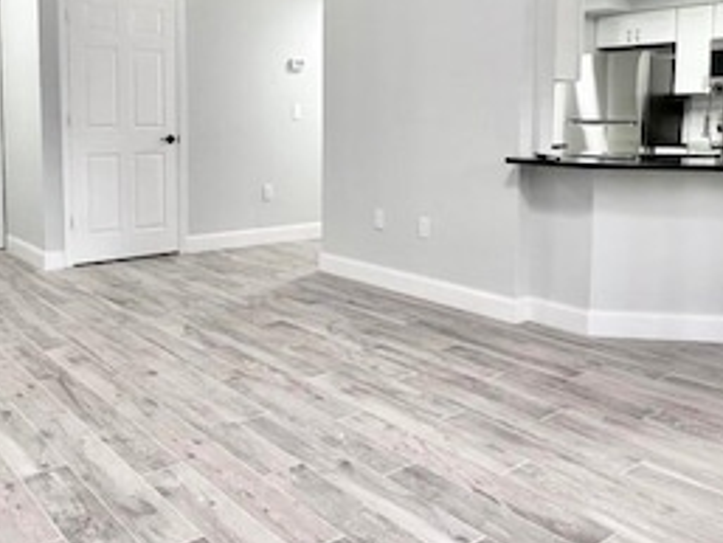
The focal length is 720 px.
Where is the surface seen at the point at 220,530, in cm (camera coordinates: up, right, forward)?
(-69, -40, 204)

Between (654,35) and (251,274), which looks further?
(654,35)

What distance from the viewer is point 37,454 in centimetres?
238

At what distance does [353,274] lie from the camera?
4849 mm

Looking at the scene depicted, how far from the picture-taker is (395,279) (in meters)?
4.56

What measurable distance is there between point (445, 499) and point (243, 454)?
0.67 meters

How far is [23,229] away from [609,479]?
14.6 ft

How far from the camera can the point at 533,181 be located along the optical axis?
3.90 metres

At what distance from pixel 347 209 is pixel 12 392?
8.25 feet

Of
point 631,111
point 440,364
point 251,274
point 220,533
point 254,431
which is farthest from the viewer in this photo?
point 631,111

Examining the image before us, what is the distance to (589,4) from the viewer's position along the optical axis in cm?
718

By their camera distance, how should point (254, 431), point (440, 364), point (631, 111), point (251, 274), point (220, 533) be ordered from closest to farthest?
point (220, 533) < point (254, 431) < point (440, 364) < point (251, 274) < point (631, 111)

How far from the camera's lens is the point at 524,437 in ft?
8.76

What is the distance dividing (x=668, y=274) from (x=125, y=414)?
271 cm

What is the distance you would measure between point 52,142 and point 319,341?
2.60 m

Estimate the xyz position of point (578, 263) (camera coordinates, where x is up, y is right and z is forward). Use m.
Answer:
(0.08, 1.09, 3.86)

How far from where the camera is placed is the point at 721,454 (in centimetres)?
262

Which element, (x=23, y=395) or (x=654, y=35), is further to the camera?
(x=654, y=35)

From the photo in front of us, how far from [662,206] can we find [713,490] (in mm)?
1735

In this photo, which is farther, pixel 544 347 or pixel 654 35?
pixel 654 35

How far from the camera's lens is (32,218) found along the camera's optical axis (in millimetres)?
5021

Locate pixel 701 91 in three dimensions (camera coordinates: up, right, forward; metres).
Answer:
(1.67, 3.00, 6.59)

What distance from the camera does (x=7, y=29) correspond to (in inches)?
197
